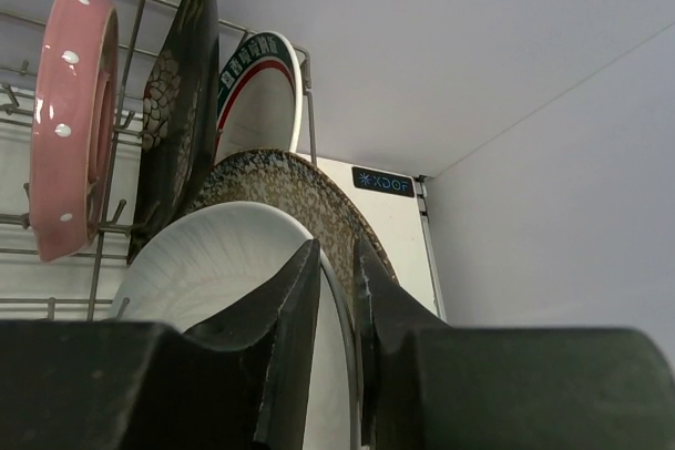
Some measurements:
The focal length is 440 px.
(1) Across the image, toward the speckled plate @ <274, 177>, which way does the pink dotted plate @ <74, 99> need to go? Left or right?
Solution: Right
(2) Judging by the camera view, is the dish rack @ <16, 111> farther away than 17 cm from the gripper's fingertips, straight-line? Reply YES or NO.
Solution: YES
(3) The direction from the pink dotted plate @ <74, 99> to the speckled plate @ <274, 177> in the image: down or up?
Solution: Down
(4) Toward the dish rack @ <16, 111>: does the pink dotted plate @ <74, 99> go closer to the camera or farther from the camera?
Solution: Farther
